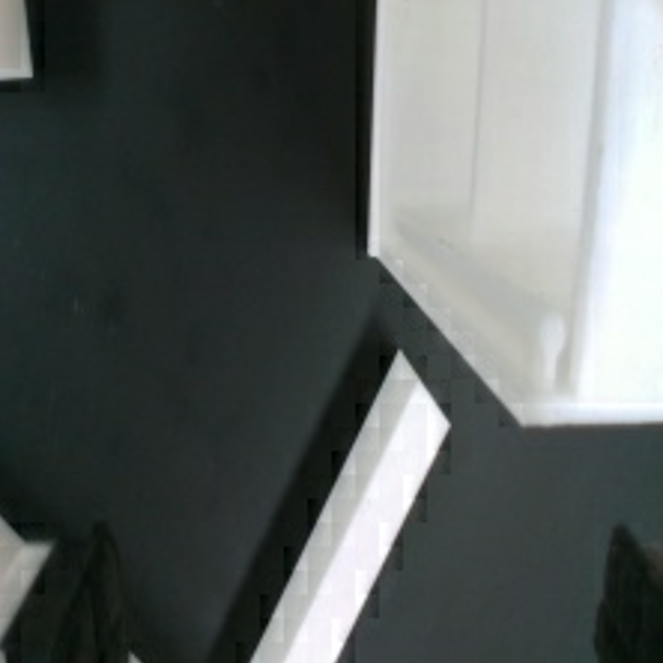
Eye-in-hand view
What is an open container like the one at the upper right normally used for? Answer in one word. Storage
i need the depth for point 228,422
(Unit: mm) Return JSON. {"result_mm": 230}
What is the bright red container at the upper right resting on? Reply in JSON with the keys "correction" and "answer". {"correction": "The container is white, not bright red", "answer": "a dark surface"}
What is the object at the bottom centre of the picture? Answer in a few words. A long, straight white bar
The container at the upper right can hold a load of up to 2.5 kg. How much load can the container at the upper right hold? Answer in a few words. Up to 2.5 kg
